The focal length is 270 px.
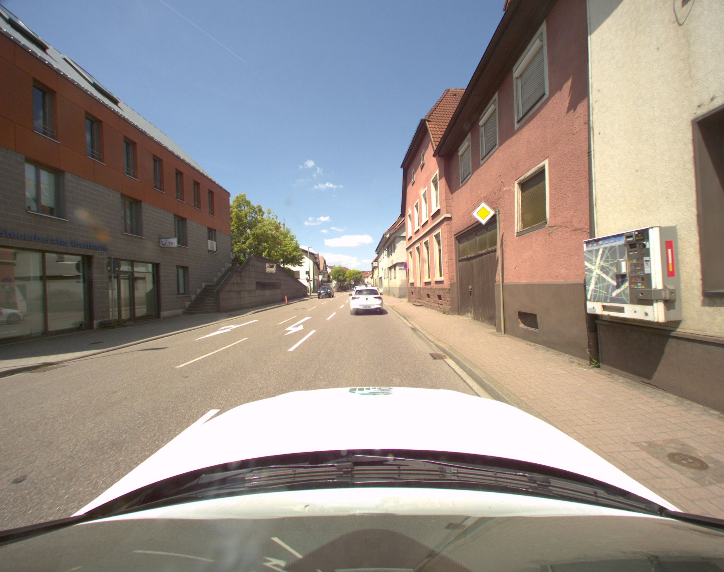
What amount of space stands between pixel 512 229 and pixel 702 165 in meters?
3.73

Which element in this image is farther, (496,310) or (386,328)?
(386,328)

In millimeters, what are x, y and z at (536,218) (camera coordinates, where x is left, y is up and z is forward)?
(-3569, 1368, 5686)

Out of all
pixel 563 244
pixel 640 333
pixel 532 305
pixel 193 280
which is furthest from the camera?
pixel 193 280

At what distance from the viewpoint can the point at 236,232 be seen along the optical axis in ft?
97.3

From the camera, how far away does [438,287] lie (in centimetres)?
1272

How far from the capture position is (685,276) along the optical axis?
9.34ft

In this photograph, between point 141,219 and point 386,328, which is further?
point 141,219

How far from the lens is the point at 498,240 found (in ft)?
23.3

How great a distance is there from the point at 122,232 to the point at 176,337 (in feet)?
23.6

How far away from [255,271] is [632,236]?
75.9 ft

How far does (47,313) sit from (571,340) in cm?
1549

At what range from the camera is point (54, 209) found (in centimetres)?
1011

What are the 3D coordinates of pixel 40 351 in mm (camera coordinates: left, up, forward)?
(8881, -1807, 7374)

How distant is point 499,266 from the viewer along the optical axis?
702cm

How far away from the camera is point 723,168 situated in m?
2.70

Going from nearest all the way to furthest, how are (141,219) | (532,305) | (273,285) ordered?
(532,305) → (141,219) → (273,285)

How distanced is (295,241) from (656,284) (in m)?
43.2

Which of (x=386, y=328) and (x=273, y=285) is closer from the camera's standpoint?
(x=386, y=328)

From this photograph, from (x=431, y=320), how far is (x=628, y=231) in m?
7.44

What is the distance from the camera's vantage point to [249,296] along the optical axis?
69.2 ft

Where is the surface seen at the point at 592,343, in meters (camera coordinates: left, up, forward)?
(-3.41, -0.89, 4.10)

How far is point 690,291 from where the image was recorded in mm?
2811
